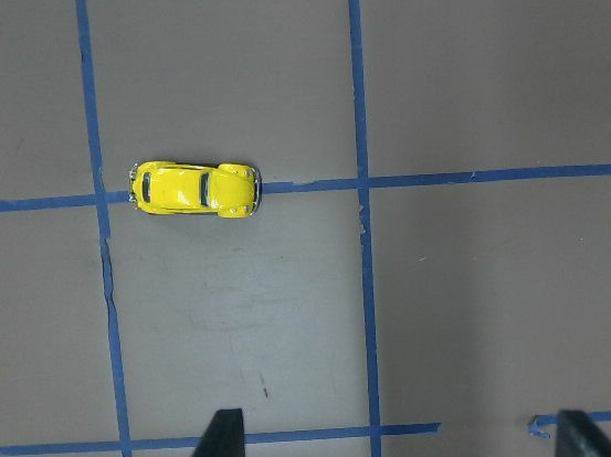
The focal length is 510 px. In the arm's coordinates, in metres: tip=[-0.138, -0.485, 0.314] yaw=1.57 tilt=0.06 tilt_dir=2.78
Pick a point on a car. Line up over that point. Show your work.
Car: at (196, 188)
Going straight down, the gripper lands at: (365, 280)
Offset right in the picture ≈ -0.144 m
Offset up in the picture ≈ 0.087 m
Picture right, in the arm's axes = (cos(yaw), sin(yaw)) = (cos(1.57), sin(1.57)) = (0.001, 1.000)
Picture up, in the arm's axes = (-sin(yaw), cos(yaw)) = (-1.000, 0.001)
Move = offset right × picture right + offset up × picture up = -0.144 × (0.001, 1.000) + 0.087 × (-1.000, 0.001) = (-0.087, -0.144) m
Target = tip + move = (-0.138, -0.485) + (-0.087, -0.144) = (-0.225, -0.629) m
Length of the move = √((-0.087)² + (-0.144)²) = 0.168 m
Already lined up (within 0.02 m)? 0.168 ≥ 0.02, so no
